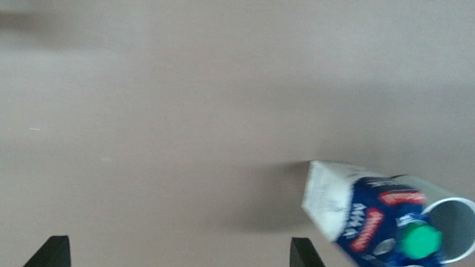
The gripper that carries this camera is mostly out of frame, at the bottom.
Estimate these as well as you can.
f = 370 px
whats the distance to the milk at 369,221 from the gripper fingers -> The distance from the fingertips to the milk at 369,221 is 27.7cm.
